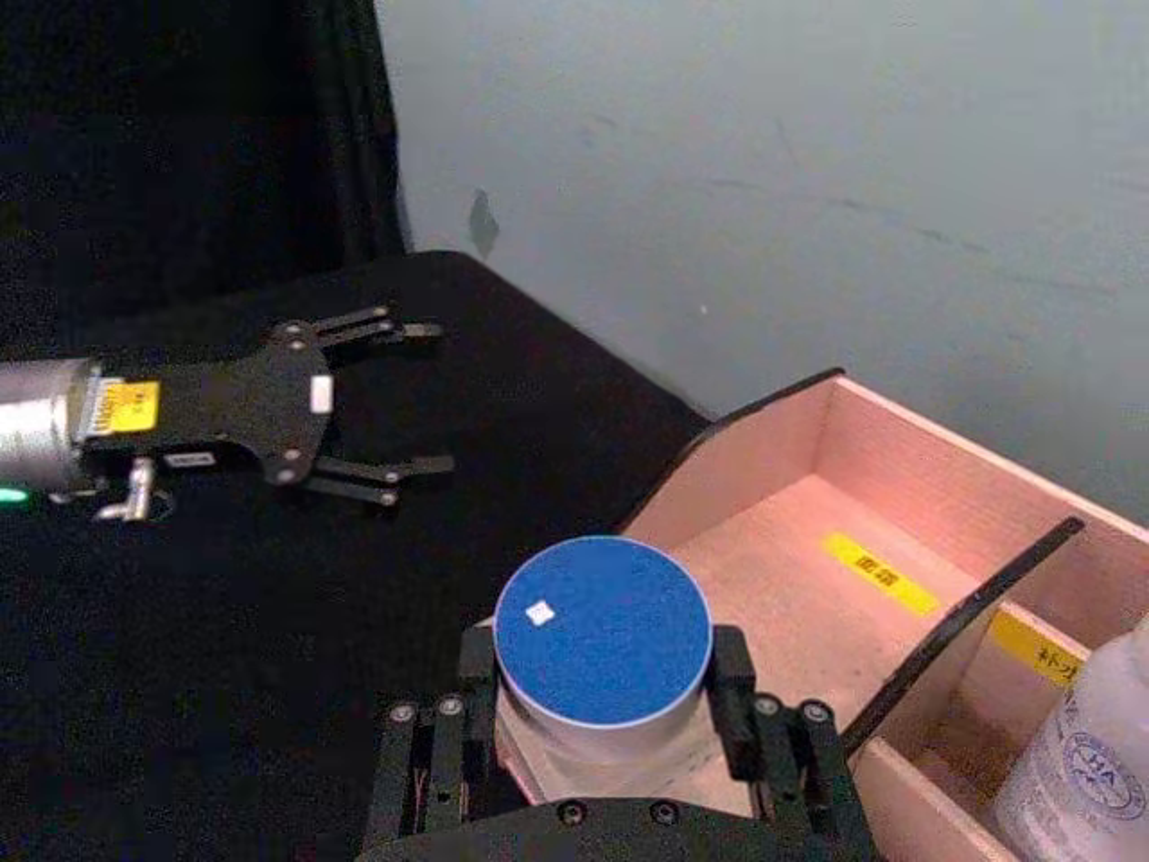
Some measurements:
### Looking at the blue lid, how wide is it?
4.5 centimetres.

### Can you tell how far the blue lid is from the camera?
14.8 centimetres.

